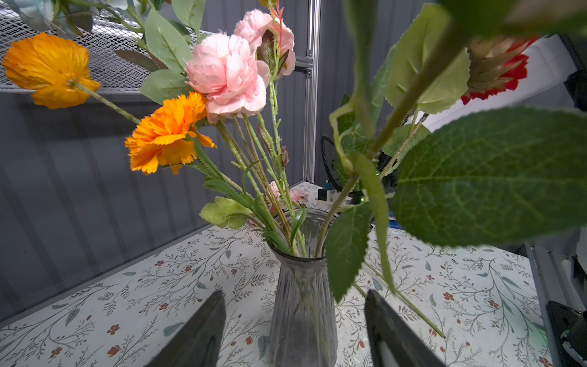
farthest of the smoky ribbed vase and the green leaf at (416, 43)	the smoky ribbed vase
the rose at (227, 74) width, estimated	5.6 cm
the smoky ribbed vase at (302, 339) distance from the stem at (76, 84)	34.6 cm
